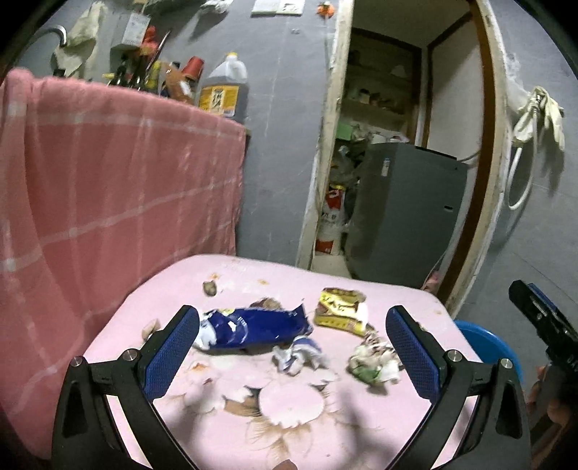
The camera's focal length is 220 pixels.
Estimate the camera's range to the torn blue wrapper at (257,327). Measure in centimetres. 19.3 cm
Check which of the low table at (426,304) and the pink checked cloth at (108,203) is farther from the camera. the low table
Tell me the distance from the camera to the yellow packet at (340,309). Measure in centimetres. 25.5 cm
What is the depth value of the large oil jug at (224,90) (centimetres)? 49.0 cm
